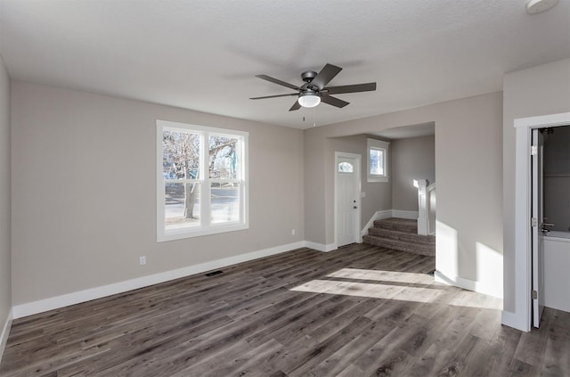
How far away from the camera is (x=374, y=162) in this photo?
7453 mm

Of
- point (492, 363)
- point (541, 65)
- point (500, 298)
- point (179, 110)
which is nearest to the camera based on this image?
point (492, 363)

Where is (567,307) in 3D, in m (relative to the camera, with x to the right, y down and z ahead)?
(3.17, 1.33, 3.10)

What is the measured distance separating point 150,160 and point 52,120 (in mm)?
1191

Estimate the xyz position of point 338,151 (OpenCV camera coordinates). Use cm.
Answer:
(120, -83, 614)

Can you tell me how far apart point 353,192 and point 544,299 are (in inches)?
151

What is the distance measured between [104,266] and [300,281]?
2.72 metres

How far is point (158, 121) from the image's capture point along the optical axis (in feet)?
13.6

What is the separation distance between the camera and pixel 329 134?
5.70 metres

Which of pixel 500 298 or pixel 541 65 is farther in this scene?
pixel 500 298

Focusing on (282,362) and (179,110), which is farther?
(179,110)

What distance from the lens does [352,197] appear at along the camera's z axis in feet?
21.5

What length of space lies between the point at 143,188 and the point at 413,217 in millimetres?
6448

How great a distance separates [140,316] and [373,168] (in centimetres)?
620

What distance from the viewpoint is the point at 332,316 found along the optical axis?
10.1ft

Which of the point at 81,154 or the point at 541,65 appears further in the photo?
the point at 81,154

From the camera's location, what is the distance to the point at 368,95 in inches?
146

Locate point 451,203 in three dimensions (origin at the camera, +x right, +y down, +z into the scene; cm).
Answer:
(241, 22, 397)

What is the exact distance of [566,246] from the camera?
10.2 feet

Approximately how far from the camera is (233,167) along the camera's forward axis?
205 inches

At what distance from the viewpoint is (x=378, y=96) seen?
3.77 meters

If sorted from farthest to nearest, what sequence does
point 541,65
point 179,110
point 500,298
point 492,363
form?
1. point 179,110
2. point 500,298
3. point 541,65
4. point 492,363

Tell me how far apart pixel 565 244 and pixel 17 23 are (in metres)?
5.55
